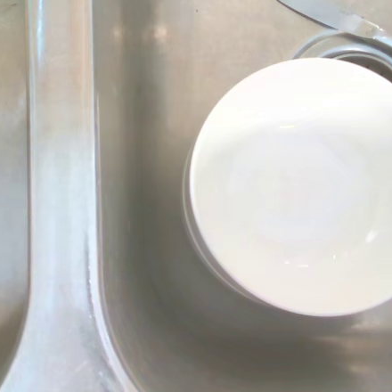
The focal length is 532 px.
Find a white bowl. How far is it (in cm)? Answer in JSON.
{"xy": [312, 188], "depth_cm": 30.4}
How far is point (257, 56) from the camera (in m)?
0.420
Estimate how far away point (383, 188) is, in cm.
30.1
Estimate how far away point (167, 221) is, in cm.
40.4
